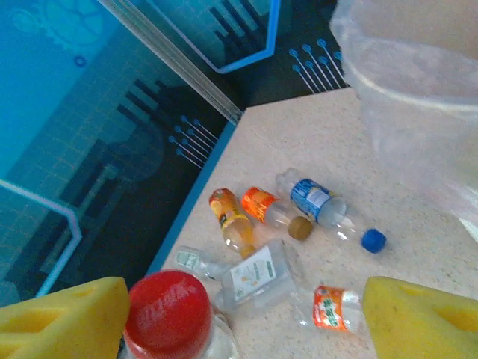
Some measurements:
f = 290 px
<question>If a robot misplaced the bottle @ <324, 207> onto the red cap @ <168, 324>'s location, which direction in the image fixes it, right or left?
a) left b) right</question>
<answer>b</answer>
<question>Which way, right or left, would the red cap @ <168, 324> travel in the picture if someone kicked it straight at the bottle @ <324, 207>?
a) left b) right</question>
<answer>b</answer>
